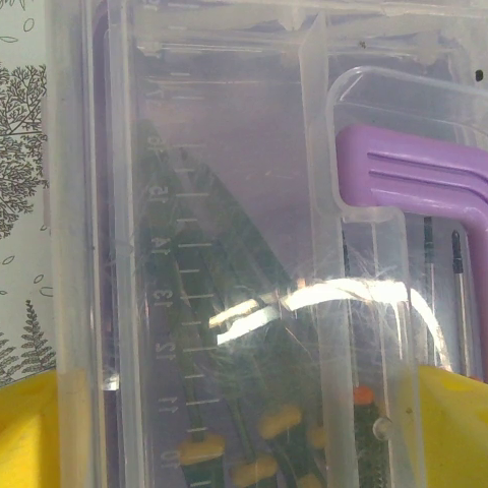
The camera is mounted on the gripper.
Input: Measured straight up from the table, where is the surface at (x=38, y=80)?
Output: around 0.0 centimeters
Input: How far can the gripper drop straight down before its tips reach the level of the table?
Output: around 10.7 centimeters
